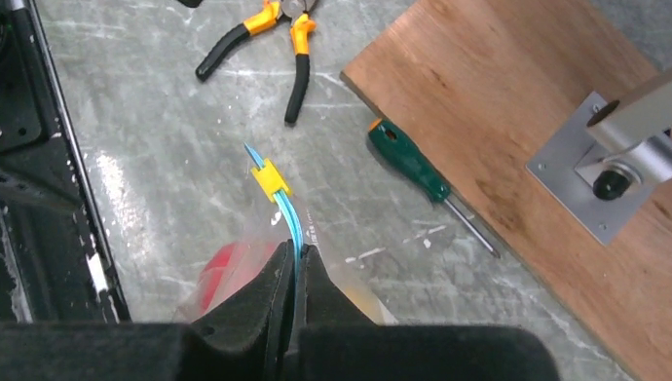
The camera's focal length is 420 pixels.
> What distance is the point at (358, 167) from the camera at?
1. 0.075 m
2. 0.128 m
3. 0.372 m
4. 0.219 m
3. 0.372 m
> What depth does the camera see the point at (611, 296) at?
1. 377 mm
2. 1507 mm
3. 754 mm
1. 377 mm
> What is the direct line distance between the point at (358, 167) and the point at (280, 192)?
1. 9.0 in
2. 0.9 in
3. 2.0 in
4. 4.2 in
1. 9.0 in
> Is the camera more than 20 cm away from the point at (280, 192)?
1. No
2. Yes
1. No
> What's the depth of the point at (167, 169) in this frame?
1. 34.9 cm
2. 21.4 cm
1. 34.9 cm
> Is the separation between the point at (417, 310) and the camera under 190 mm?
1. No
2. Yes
1. No
